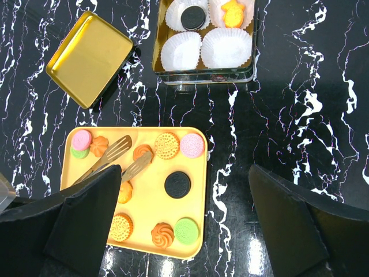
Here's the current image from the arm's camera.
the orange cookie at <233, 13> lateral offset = 0.084 m to the right
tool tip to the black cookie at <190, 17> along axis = 0.365 m
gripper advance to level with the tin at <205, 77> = 0.250 m
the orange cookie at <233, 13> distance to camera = 0.388 m
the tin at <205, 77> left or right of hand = right
